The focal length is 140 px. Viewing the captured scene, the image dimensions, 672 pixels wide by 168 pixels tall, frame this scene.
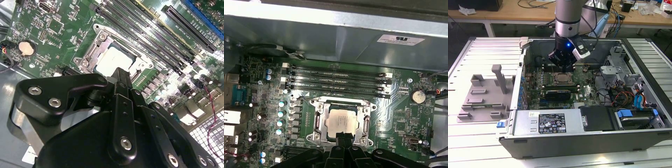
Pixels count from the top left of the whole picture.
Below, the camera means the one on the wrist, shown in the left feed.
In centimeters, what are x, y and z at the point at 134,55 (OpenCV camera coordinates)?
(3.3, -3.9, 19.7)

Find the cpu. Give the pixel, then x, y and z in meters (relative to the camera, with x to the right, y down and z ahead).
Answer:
(112, 61), at (0.001, -0.031, 0.197)

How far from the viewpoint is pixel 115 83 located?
0.122 meters

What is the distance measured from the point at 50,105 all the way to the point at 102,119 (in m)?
0.029

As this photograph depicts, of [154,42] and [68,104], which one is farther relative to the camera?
[154,42]

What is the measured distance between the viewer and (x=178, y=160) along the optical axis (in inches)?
2.63

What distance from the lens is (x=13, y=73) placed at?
20.3 cm

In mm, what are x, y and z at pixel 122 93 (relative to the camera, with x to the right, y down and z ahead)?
(9, 8, 111)

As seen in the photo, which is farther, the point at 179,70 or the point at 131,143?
the point at 179,70

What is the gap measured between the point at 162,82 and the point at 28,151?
7.87 inches

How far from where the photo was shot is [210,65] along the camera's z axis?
0.208 metres

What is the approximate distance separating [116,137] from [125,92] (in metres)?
0.054

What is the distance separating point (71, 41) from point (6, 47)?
8.4 cm

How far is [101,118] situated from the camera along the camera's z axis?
0.081 m

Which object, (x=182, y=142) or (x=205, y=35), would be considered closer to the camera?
(x=182, y=142)

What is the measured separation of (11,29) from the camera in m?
0.185

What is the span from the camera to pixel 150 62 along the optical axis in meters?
0.205

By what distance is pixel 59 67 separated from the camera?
21.1 centimetres
